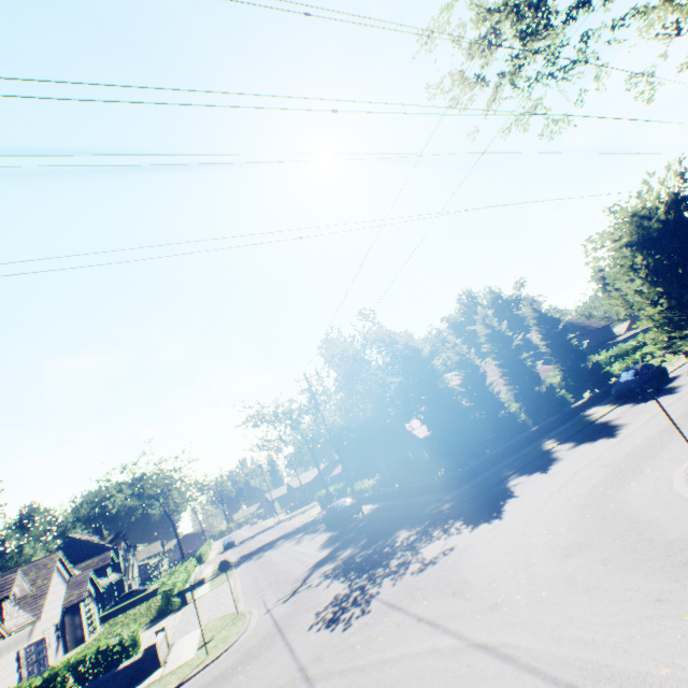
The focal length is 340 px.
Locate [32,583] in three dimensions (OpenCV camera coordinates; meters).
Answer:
(-25.22, 19.38, 27.88)

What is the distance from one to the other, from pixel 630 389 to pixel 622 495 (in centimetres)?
311

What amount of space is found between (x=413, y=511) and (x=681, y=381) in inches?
718

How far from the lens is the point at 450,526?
1395 cm

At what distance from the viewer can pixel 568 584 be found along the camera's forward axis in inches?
269

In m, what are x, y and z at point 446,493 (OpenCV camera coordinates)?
(5.94, 8.68, 19.91)

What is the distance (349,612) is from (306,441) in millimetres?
39088

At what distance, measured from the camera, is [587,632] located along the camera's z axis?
214 inches

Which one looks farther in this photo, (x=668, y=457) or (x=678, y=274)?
(x=668, y=457)

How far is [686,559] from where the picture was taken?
6.00m

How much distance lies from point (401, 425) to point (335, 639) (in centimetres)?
1968

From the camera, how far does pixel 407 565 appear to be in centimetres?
1186

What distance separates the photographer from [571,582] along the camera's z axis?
6.86 metres

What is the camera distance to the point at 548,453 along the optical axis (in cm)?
1869

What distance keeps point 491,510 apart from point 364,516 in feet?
45.8

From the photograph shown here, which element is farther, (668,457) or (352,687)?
(668,457)

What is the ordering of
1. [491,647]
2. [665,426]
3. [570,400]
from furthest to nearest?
1. [570,400]
2. [665,426]
3. [491,647]

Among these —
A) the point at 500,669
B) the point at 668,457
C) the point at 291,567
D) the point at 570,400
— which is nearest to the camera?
the point at 500,669

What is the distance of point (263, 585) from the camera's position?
19047 millimetres

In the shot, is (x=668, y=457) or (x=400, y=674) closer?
(x=400, y=674)

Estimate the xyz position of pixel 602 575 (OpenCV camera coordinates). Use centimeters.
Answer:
(497, 445, 661)

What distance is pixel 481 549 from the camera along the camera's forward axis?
10367 millimetres

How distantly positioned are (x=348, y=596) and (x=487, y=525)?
17.6ft
